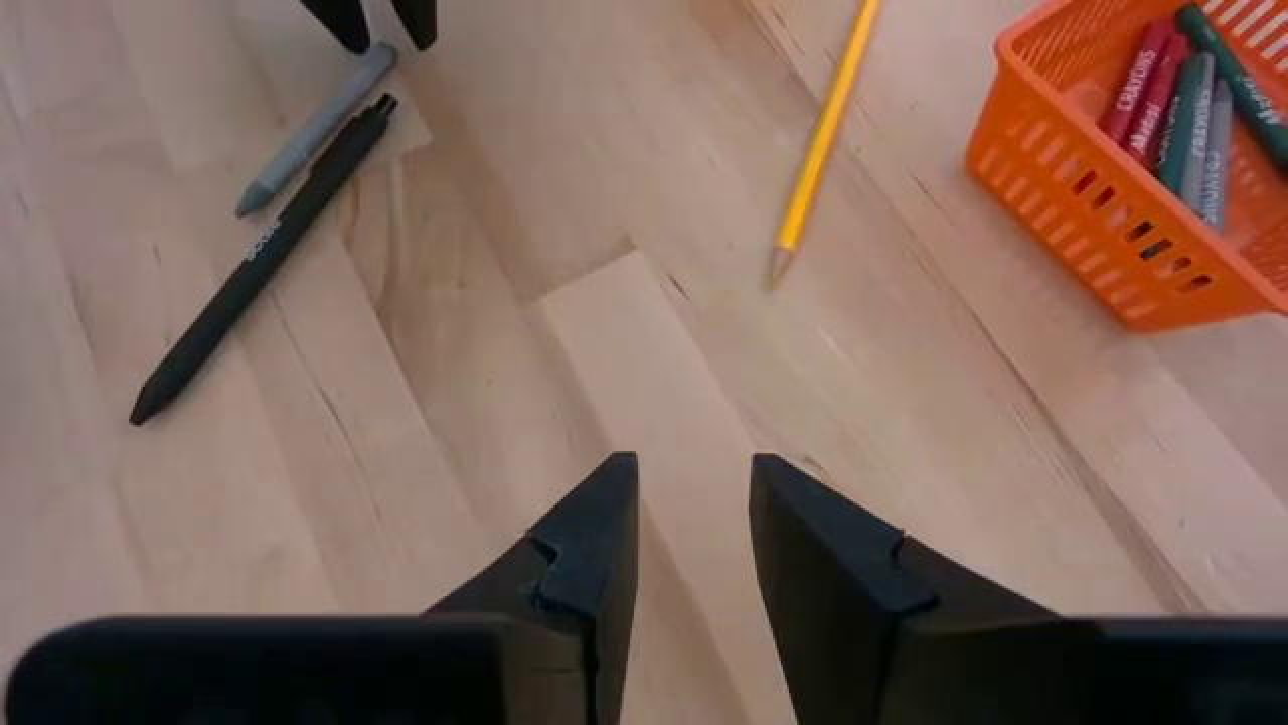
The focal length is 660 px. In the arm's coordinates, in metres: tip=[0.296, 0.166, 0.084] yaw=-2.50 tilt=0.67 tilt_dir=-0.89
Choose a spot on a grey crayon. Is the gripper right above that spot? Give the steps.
Grey crayon: pixel (329, 117)
Where the gripper would land: (684, 527)
Offset right in the picture ≈ -0.132 m
Offset up in the picture ≈ 0.154 m
Picture right, in the arm's axes = (cos(yaw), sin(yaw)) = (cos(-2.50), sin(-2.50)) = (-0.801, -0.598)
Picture up, in the arm's axes = (-sin(yaw), cos(yaw)) = (0.598, -0.801)
Move = offset right × picture right + offset up × picture up = -0.132 × (-0.801, -0.598) + 0.154 × (0.598, -0.801) = (0.198, -0.044) m
New position = tip + move = (0.296, 0.166) + (0.198, -0.044) = (0.494, 0.122) m
Distance to move = √(0.198² + (-0.044)²) = 0.203 m
Lined up (within 0.02 m)? 0.203 ≥ 0.02, so no
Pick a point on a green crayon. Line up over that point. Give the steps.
Green crayon: pixel (1254, 103)
Where the gripper would land: (684, 527)
Offset right in the picture ≈ 0.219 m
Offset up in the picture ≈ 0.155 m
Picture right, in the arm's axes = (cos(yaw), sin(yaw)) = (cos(-2.50), sin(-2.50)) = (-0.801, -0.598)
Picture up, in the arm's axes = (-sin(yaw), cos(yaw)) = (0.598, -0.801)
Move = offset right × picture right + offset up × picture up = 0.219 × (-0.801, -0.598) + 0.155 × (0.598, -0.801) = (-0.083, -0.255) m
New position = tip + move = (0.296, 0.166) + (-0.083, -0.255) = (0.213, -0.089) m
Distance to move = √((-0.083)² + (-0.255)²) = 0.268 m
Lined up to begin with (within 0.02 m)? 0.268 ≥ 0.02, so no
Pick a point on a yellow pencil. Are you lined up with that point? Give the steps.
Yellow pencil: pixel (834, 111)
Where the gripper would land: (684, 527)
Offset right in the picture ≈ 0.061 m
Offset up in the picture ≈ 0.153 m
Picture right, in the arm's axes = (cos(yaw), sin(yaw)) = (cos(-2.50), sin(-2.50)) = (-0.801, -0.598)
Picture up, in the arm's axes = (-sin(yaw), cos(yaw)) = (0.598, -0.801)
Move = offset right × picture right + offset up × picture up = 0.061 × (-0.801, -0.598) + 0.153 × (0.598, -0.801) = (0.043, -0.159) m
New position = tip + move = (0.296, 0.166) + (0.043, -0.159) = (0.339, 0.007) m
Distance to move = √(0.043² + (-0.159)²) = 0.165 m
Lined up (within 0.02 m)? 0.165 ≥ 0.02, so no
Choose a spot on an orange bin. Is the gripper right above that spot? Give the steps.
Orange bin: pixel (1178, 274)
Where the gripper would land: (684, 527)
Offset right in the picture ≈ 0.146 m
Offset up in the picture ≈ 0.069 m
Picture right, in the arm's axes = (cos(yaw), sin(yaw)) = (cos(-2.50), sin(-2.50)) = (-0.801, -0.598)
Picture up, in the arm's axes = (-sin(yaw), cos(yaw)) = (0.598, -0.801)
Move = offset right × picture right + offset up × picture up = 0.146 × (-0.801, -0.598) + 0.069 × (0.598, -0.801) = (-0.076, -0.143) m
New position = tip + move = (0.296, 0.166) + (-0.076, -0.143) = (0.220, 0.023) m
Distance to move = √((-0.076)² + (-0.143)²) = 0.162 m
Lined up (within 0.02 m)? 0.162 ≥ 0.02, so no
